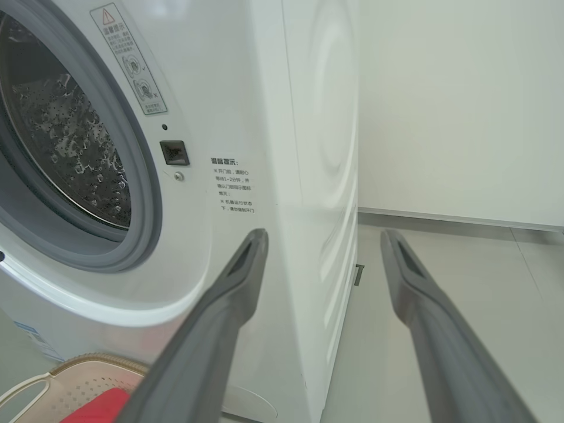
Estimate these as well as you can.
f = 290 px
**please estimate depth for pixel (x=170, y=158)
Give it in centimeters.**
27.2cm

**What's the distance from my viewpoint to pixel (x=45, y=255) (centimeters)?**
43.7cm

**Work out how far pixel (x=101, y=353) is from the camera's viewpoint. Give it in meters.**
0.512m

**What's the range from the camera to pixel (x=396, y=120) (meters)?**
0.782m

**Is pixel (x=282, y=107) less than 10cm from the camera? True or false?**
false

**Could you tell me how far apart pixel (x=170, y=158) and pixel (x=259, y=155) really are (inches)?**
3.9in

